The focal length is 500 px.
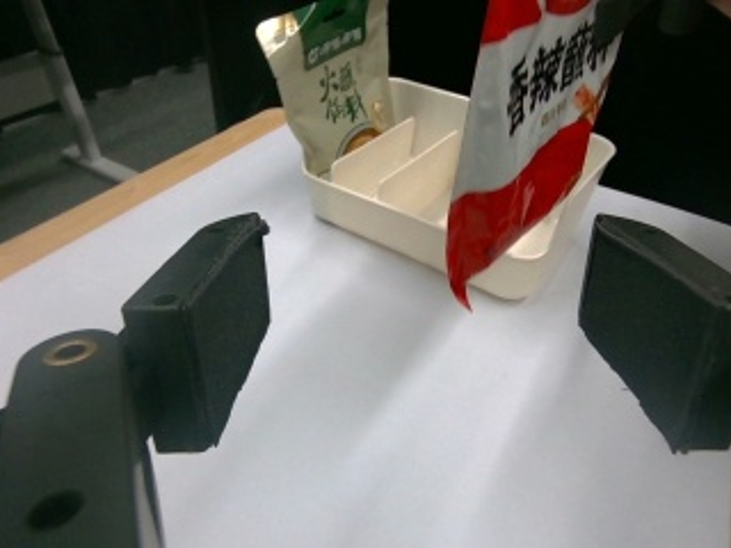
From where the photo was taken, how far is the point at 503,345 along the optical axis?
348 millimetres

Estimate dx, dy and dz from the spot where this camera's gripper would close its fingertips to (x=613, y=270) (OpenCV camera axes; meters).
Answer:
(0.037, 0.004, -0.013)

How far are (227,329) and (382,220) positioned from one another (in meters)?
0.318

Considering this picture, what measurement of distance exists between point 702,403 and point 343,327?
0.966ft

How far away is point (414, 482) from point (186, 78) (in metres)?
2.630

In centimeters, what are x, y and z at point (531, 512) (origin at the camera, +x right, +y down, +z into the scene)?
(8.9, 12.9, 26.1)

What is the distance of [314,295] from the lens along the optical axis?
385mm

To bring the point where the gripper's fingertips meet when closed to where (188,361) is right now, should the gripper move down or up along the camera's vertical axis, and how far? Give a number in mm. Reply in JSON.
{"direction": "down", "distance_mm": 18}

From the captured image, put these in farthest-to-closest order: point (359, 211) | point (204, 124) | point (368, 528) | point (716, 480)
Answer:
1. point (204, 124)
2. point (359, 211)
3. point (716, 480)
4. point (368, 528)

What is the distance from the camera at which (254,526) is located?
25.6 cm

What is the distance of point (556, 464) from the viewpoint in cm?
28.2

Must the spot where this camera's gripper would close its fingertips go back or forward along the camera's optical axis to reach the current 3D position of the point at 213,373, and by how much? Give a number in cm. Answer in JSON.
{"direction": "back", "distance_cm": 2.5}

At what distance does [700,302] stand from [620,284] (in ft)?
0.064

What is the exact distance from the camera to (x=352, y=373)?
0.330 m

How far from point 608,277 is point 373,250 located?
33.6cm

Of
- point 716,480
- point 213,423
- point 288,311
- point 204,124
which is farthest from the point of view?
point 204,124

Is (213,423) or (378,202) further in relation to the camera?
(378,202)

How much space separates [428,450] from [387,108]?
1.064ft

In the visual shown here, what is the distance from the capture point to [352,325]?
362mm

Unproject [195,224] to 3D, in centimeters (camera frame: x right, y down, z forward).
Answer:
(-15.2, -4.4, 45.4)

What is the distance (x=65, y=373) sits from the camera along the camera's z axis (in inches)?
2.69

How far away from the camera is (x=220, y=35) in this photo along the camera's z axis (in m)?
1.374

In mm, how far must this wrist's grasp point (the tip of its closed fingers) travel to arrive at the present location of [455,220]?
113

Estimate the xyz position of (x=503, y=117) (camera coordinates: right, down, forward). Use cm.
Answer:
(5.5, -6.2, 19.3)

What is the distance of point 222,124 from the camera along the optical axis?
1.538 m

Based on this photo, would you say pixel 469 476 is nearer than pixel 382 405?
Yes
